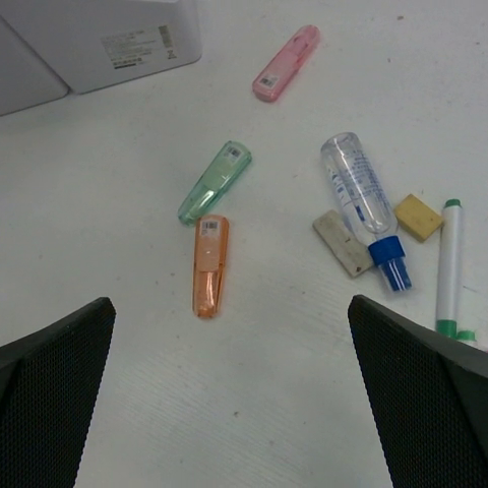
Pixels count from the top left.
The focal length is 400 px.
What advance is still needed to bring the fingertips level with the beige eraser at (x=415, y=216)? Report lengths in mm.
I'd say 130 mm.

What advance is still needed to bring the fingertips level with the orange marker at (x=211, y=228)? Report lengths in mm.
I'd say 143 mm.

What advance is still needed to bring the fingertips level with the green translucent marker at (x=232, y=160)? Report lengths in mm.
I'd say 198 mm.

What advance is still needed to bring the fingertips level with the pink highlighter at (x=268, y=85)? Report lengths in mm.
I'd say 261 mm.

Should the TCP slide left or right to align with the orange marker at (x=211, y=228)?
My answer: left.

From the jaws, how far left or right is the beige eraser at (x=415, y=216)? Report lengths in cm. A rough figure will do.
14 cm to the right to line up with the beige eraser at (x=415, y=216).

